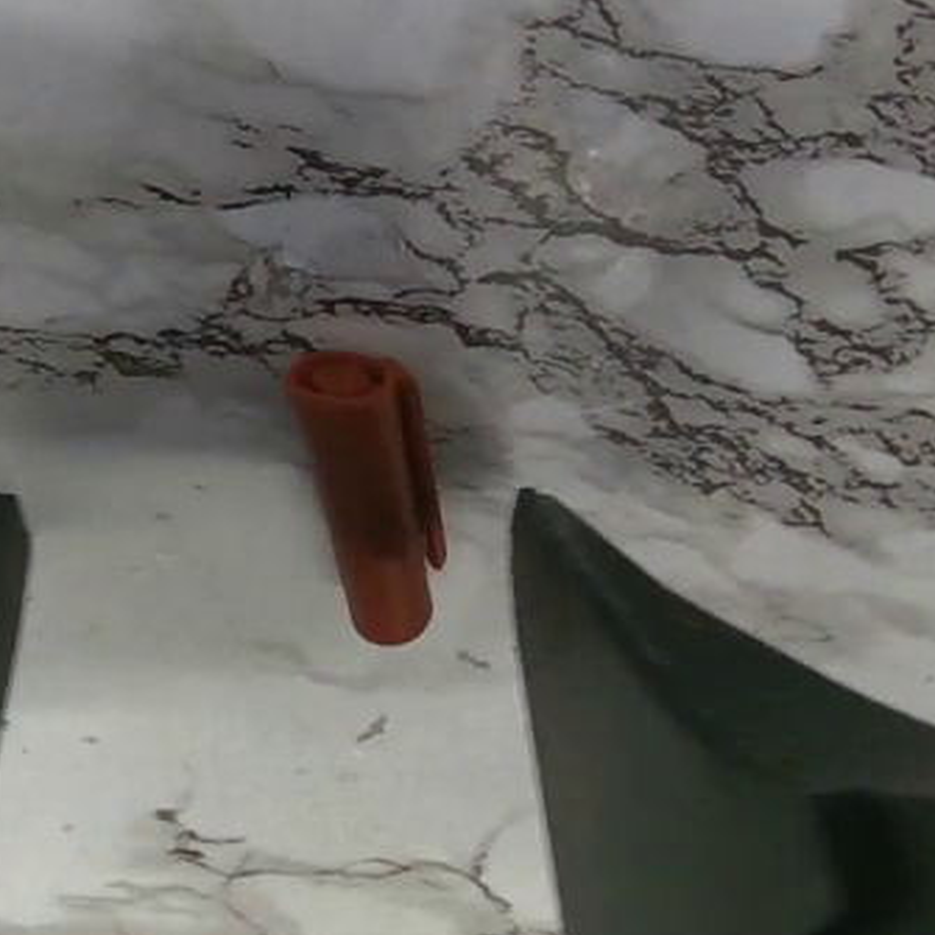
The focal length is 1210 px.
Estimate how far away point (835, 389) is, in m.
0.153
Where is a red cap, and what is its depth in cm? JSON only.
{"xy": [358, 408], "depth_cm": 13.9}
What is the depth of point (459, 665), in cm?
17.4
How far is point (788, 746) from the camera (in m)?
0.072
